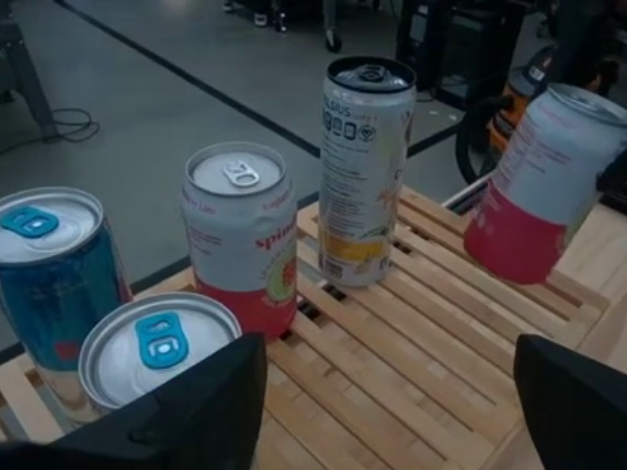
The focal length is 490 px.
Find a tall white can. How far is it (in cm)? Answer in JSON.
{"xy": [370, 83], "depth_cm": 28.4}
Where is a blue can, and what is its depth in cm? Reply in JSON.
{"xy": [38, 239], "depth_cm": 19.6}
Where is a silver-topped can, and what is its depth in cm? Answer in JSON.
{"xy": [168, 330], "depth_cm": 16.6}
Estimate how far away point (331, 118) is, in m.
0.290
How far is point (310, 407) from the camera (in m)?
0.305
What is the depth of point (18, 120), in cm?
252.2
